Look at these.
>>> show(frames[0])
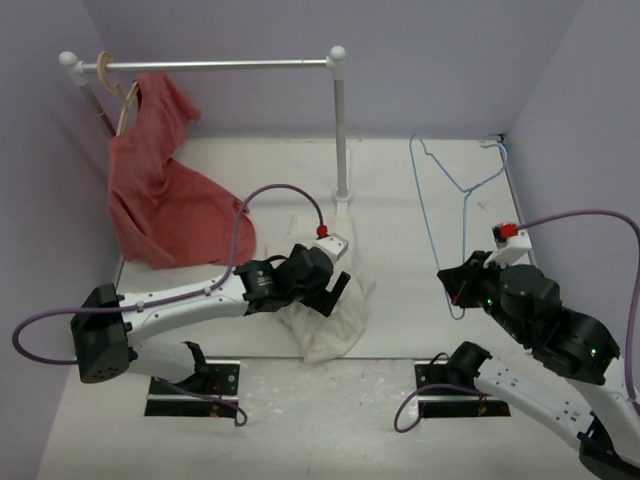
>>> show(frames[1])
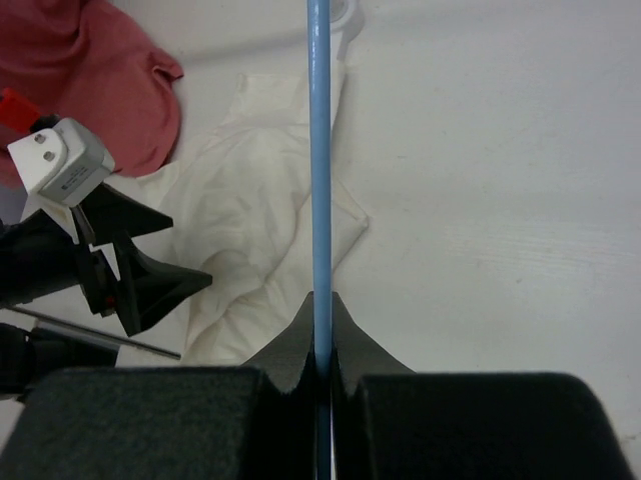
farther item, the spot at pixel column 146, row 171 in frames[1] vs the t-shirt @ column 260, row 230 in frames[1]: The spot at pixel column 146, row 171 in frames[1]
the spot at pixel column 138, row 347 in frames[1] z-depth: 54 cm
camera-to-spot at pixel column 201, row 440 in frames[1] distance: 3 cm
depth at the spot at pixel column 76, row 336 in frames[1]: 58 cm
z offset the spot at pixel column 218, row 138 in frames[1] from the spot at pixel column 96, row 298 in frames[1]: 23 cm
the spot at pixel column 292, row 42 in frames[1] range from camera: 55 cm
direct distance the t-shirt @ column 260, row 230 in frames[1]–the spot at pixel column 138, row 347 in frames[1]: 27 cm
